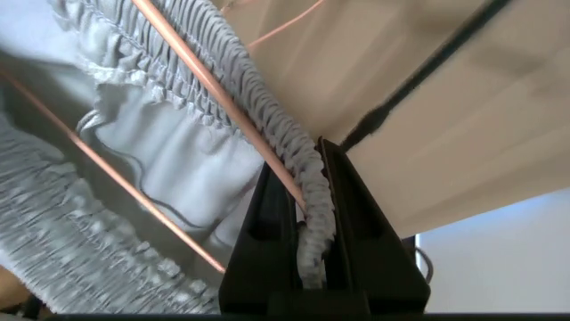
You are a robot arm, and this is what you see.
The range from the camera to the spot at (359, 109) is 77.0cm.
